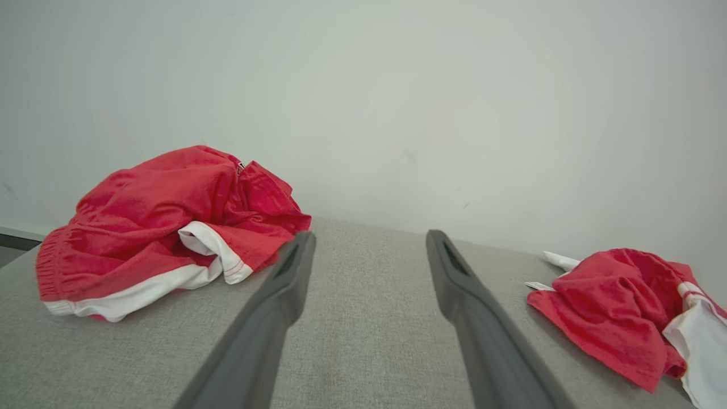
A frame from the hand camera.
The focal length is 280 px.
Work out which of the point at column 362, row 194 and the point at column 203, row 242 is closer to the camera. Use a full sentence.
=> Weighing the point at column 362, row 194 against the point at column 203, row 242 for camera distance, the nearer is the point at column 203, row 242.
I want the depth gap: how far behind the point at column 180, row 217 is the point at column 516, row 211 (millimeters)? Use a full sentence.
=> The point at column 516, row 211 is farther from the camera than the point at column 180, row 217 by 429 mm.
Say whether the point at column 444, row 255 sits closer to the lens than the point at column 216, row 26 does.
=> yes
